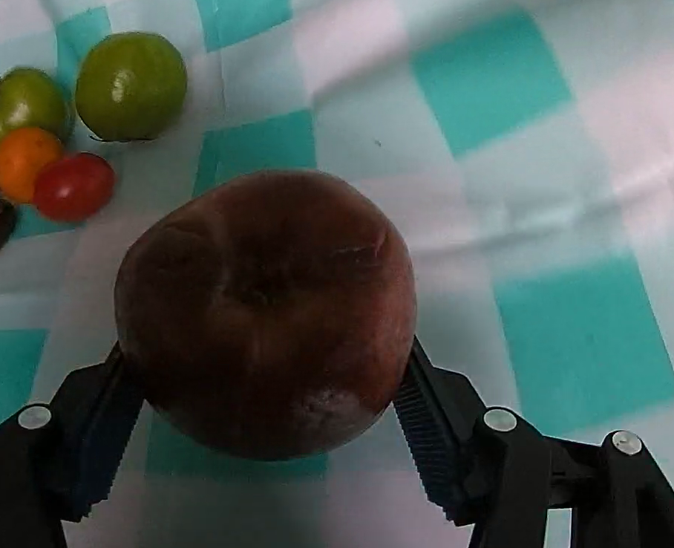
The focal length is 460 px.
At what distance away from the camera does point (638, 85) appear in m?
0.125

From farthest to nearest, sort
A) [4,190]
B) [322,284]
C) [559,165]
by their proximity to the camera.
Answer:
1. [4,190]
2. [559,165]
3. [322,284]

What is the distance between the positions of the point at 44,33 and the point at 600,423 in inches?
14.51

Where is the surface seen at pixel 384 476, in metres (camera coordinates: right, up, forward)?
(0.015, -0.058, 0.121)

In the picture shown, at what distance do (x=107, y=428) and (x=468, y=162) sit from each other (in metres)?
0.154

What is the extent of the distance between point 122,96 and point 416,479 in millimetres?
205

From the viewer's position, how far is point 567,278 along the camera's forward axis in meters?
0.145

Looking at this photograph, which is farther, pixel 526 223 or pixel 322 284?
pixel 526 223

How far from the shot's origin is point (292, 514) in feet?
0.386

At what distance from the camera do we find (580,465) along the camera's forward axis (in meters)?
0.077

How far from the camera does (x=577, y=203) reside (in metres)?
0.152

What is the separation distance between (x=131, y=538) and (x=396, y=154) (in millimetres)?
175

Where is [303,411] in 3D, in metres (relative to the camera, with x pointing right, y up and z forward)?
(-0.006, -0.026, 0.083)

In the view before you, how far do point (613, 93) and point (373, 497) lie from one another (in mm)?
152

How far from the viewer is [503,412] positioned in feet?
0.275

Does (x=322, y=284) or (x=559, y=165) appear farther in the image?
(x=559, y=165)

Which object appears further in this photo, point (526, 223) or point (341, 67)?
point (341, 67)

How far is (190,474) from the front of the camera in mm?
127

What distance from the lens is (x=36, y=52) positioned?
0.238 m

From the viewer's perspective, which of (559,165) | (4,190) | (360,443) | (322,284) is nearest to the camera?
(322,284)

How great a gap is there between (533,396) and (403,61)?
14.7 centimetres

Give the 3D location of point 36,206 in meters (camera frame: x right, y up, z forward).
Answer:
(-0.145, 0.030, 0.186)

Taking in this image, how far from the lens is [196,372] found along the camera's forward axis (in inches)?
3.20
